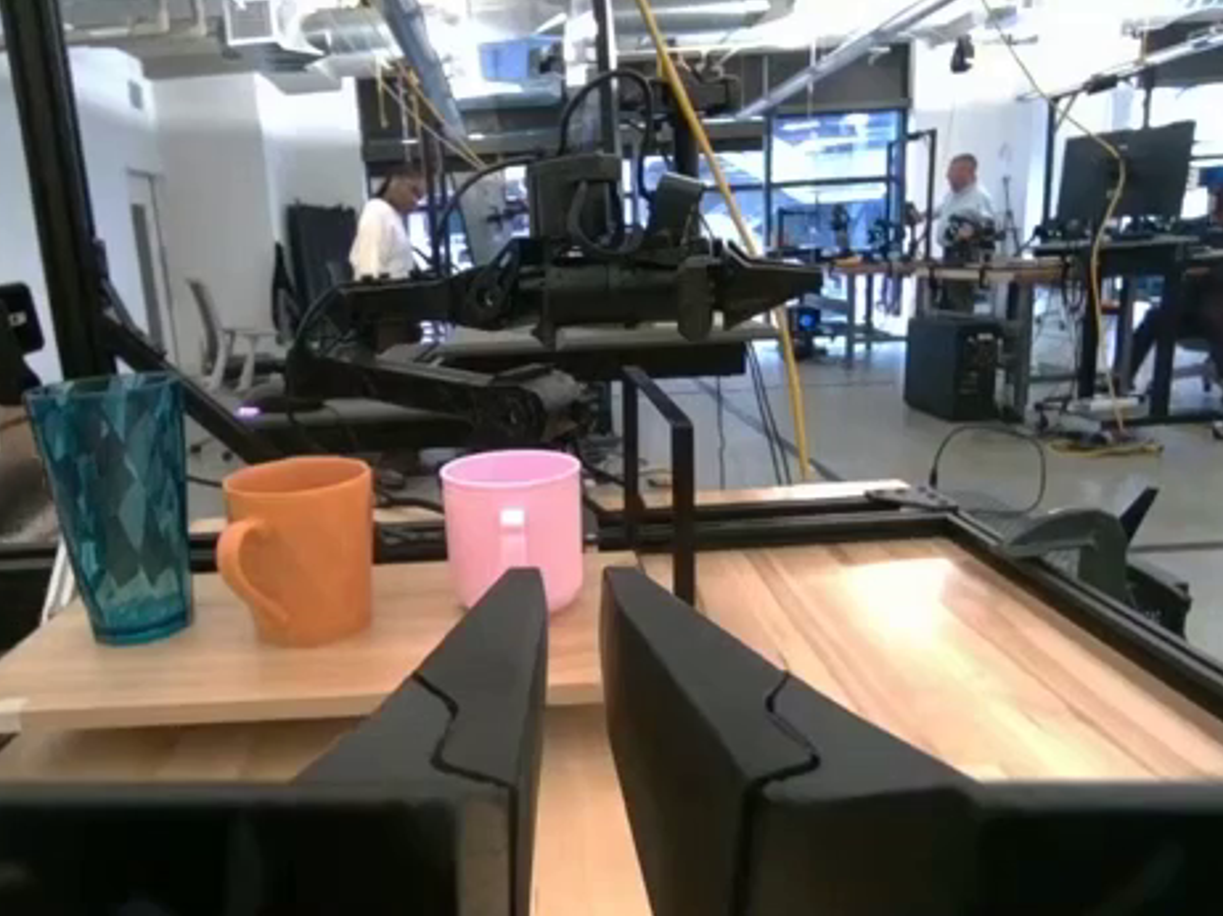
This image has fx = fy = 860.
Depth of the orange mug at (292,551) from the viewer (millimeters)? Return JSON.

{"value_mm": 484}

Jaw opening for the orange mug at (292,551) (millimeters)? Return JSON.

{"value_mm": 91}

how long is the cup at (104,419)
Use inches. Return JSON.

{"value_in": 6.2}

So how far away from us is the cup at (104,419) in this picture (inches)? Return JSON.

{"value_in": 19.3}

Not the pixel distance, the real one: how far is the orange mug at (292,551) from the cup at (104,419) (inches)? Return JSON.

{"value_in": 5.2}

